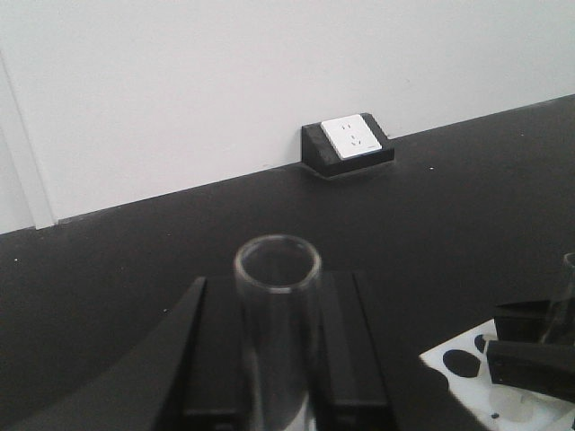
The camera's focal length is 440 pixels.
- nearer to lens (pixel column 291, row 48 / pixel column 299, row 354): pixel column 299, row 354
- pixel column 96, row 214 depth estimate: 0.674 m
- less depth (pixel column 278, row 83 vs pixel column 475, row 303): pixel column 475, row 303
